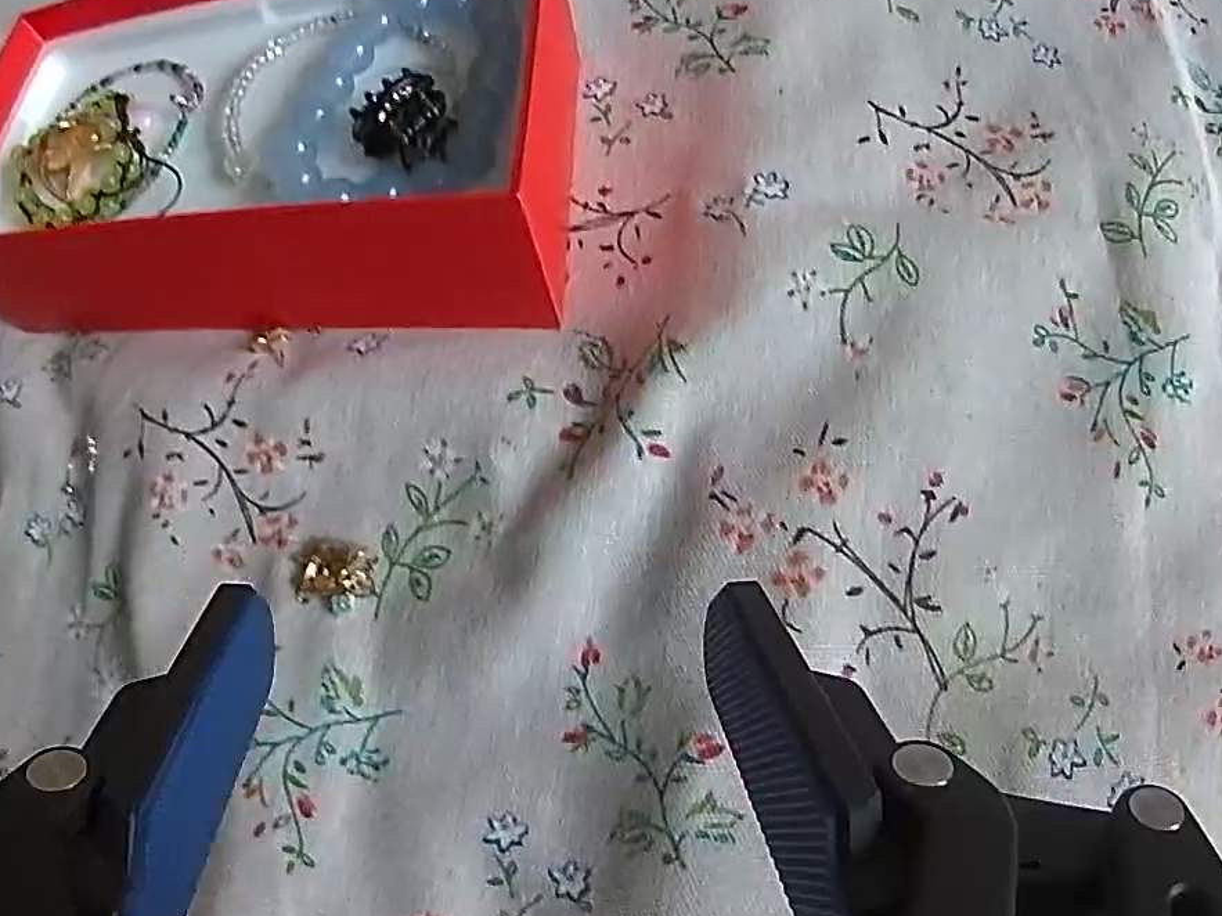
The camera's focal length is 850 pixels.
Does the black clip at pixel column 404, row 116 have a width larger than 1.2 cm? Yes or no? yes
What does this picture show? It shows a gripper over a floral cloth, with an open box of jewellery and small accessories nearby.
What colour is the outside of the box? Bright red
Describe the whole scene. An open box holding beaded jewellery and a dark spiky hair clip sits at the upper left on a pale cloth printed with flowers and leafy sprigs. A couple of small shiny gold items lie on the cloth near the box. The two jaws of a gripper reach in from the bottom of the view.
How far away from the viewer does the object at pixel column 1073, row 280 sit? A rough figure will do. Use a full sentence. The camera sees the object at pixel column 1073, row 280 at a depth of 17 cm.
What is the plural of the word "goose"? Geese
